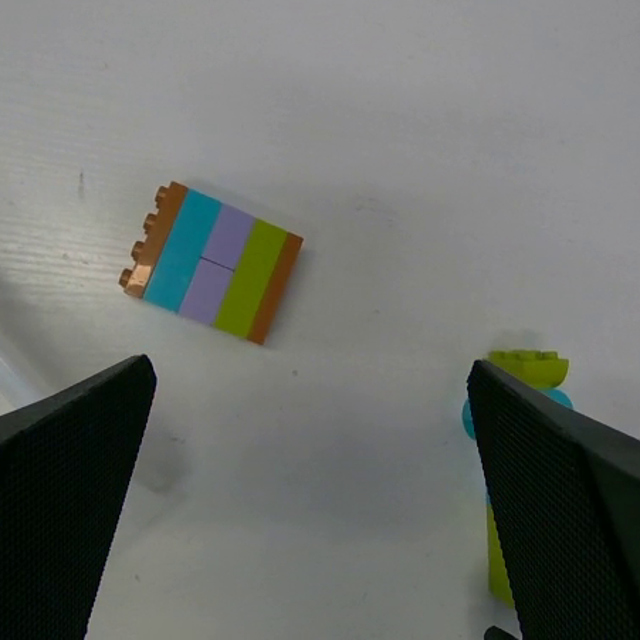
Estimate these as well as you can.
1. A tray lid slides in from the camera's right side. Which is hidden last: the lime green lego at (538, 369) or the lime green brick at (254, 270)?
The lime green brick.
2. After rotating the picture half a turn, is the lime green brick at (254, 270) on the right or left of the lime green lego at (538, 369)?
Right.
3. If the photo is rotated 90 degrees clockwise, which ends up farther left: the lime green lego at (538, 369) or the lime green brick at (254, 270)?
The lime green lego.
